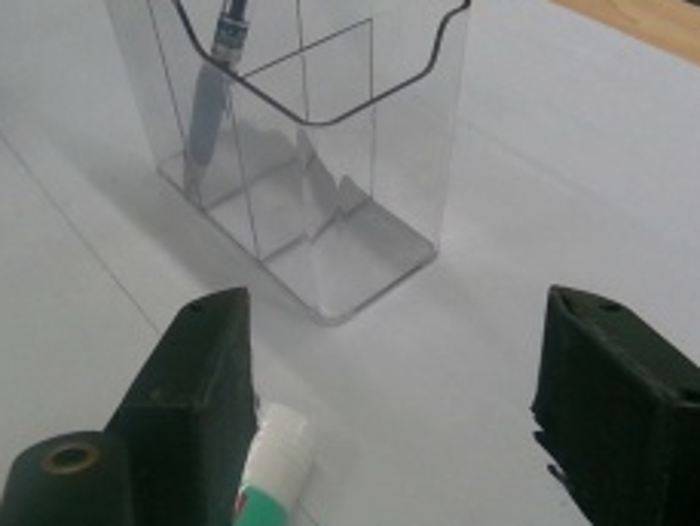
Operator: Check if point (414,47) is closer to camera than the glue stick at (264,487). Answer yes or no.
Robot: No
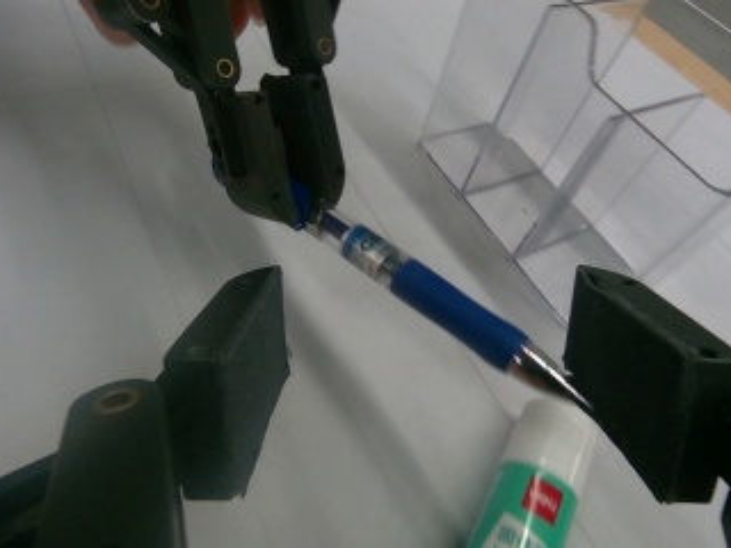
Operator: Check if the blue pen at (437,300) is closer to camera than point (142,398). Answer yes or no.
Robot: No
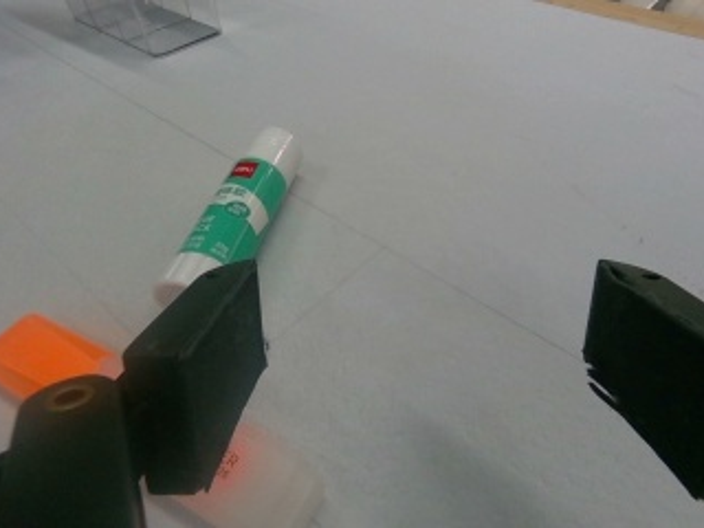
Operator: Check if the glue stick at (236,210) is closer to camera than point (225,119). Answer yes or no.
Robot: Yes
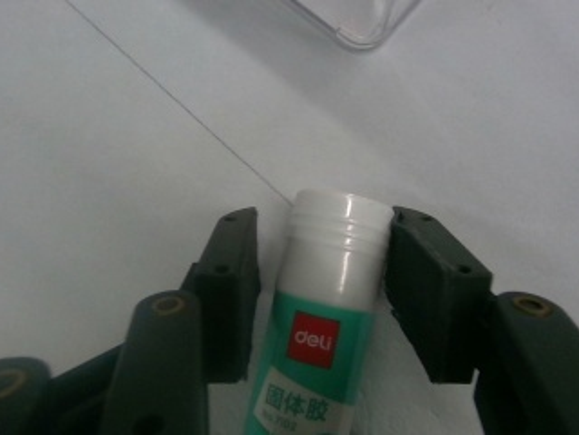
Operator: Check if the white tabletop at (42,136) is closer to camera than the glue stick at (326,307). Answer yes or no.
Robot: No
